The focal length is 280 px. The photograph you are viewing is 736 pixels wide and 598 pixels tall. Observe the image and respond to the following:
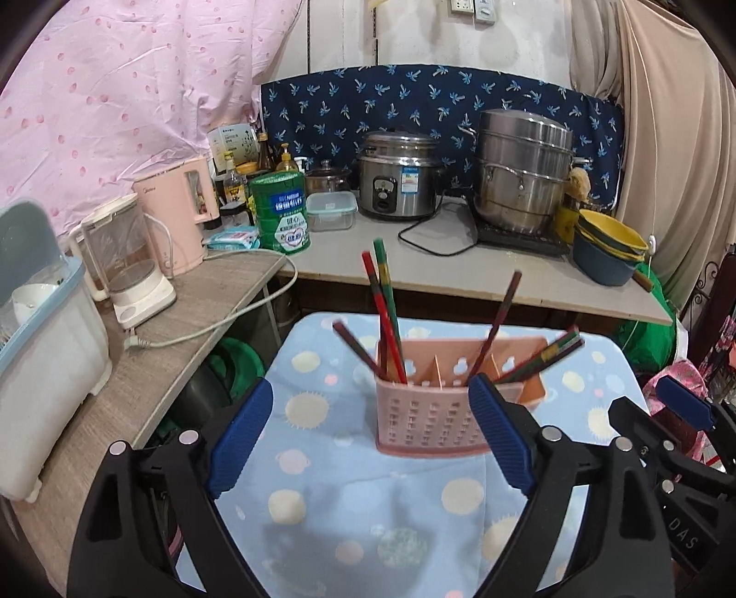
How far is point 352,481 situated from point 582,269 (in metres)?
0.755

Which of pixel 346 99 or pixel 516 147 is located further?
pixel 346 99

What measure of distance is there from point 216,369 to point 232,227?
41.0 centimetres

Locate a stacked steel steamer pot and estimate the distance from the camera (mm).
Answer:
(525, 168), 556 mm

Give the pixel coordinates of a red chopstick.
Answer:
(384, 322)

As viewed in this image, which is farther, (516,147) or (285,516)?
(516,147)

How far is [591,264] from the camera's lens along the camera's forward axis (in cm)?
56.7

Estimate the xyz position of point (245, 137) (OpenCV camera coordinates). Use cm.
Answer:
(-48.3, -63.3, 90.5)

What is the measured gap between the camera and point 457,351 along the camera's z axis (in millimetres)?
285

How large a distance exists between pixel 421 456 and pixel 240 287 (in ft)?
1.398

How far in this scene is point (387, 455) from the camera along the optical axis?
31.2cm

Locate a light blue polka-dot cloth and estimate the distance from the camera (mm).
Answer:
[368,506], 257 mm

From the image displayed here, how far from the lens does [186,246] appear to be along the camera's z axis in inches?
21.13

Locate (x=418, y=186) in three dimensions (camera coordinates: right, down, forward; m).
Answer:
(0.141, -0.319, 0.751)

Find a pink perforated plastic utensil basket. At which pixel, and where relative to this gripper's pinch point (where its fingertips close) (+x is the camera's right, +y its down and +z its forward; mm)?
(433, 409), offset (60, 68, 114)

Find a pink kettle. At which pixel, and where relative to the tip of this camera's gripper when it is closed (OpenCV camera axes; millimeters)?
(177,220), offset (-415, -204, 364)

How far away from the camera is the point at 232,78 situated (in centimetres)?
67.7

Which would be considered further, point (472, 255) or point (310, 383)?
point (472, 255)

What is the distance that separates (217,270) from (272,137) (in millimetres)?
761

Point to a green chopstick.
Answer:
[386, 294]

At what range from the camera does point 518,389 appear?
0.731ft

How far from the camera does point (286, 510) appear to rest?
9.78 inches

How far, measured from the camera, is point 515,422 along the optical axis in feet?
0.241
